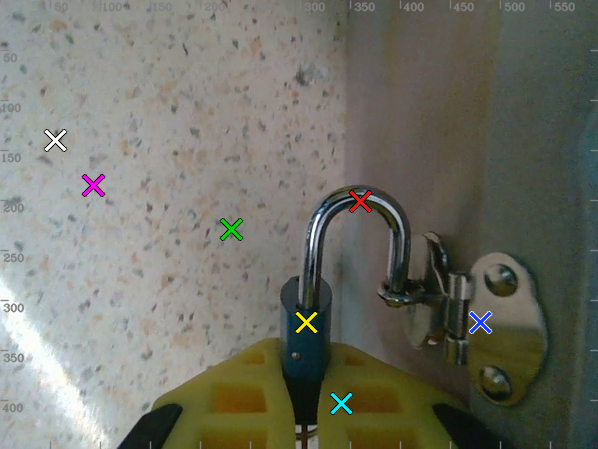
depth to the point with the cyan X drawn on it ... 64 mm
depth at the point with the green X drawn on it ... 118 mm
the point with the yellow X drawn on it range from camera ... 75 mm
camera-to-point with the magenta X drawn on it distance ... 106 mm
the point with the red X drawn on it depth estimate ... 72 mm
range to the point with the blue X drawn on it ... 59 mm
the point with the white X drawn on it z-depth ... 102 mm
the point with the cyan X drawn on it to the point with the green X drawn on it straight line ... 68 mm
